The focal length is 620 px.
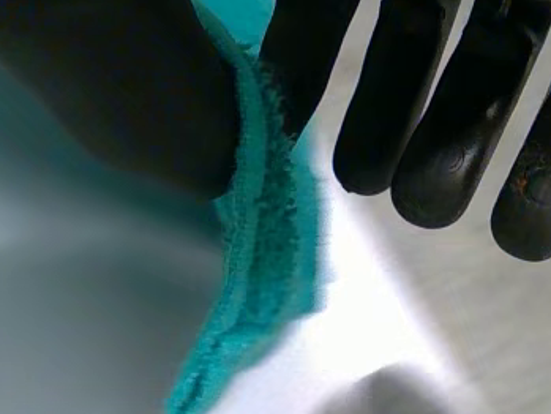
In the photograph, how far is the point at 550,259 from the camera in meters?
0.579

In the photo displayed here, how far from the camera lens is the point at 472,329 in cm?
62.3

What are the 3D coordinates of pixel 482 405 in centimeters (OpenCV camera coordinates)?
(21.9, 21.0, 63.0)

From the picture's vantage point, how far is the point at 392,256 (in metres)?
0.577

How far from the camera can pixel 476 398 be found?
61.3cm

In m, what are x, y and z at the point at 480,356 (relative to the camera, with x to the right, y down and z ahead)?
(0.214, 0.156, 0.624)

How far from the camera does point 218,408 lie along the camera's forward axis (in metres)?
0.290

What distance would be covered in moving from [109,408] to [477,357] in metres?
0.473

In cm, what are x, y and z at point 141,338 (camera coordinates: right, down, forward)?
(-5.7, 5.7, 27.2)

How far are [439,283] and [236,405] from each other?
380mm

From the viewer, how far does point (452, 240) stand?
2.021 ft

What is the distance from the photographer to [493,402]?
62.6 cm

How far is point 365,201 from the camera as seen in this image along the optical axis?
594mm

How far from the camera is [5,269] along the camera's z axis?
243 millimetres
